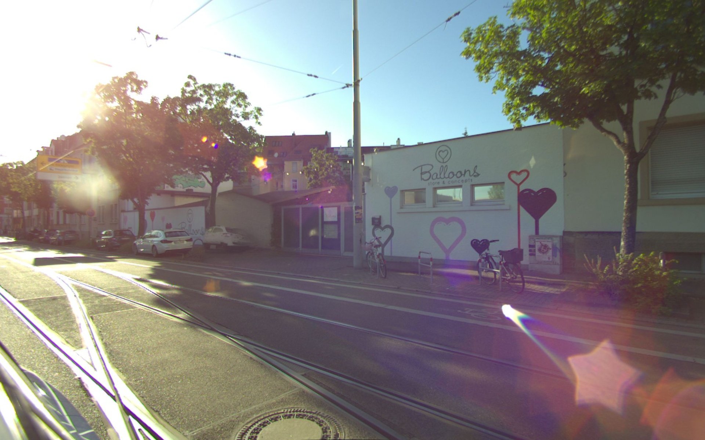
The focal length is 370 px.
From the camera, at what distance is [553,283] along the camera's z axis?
8.88 metres

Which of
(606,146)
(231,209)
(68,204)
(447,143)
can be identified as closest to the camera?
(606,146)

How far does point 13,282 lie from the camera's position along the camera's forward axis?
10.3 metres

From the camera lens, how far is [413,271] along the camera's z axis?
38.1 ft

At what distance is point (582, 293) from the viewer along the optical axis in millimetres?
7632

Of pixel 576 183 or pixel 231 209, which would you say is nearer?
pixel 576 183

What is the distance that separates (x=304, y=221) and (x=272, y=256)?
2308 millimetres

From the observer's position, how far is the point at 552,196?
34.1 ft

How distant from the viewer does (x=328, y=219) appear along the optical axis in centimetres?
1652

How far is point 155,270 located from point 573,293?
42.3 feet

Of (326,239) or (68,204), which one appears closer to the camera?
(326,239)

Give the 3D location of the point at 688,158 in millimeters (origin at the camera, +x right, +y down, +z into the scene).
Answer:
(8064, -1392, 8655)

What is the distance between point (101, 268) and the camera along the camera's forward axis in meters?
14.1

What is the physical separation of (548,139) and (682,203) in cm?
336

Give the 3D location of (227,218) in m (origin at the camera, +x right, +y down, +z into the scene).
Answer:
(-7.04, -0.03, 21.57)

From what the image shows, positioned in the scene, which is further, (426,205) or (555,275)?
(426,205)

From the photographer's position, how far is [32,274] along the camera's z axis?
40.5 feet

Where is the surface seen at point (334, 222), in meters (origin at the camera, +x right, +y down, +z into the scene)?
(-0.56, 0.14, 16.25)

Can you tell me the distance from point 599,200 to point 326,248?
1041 cm

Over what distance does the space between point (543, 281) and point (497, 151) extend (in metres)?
4.19

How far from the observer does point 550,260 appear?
10114 millimetres

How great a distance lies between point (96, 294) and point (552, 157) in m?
12.1

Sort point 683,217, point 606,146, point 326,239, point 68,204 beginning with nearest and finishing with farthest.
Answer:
point 683,217, point 606,146, point 326,239, point 68,204
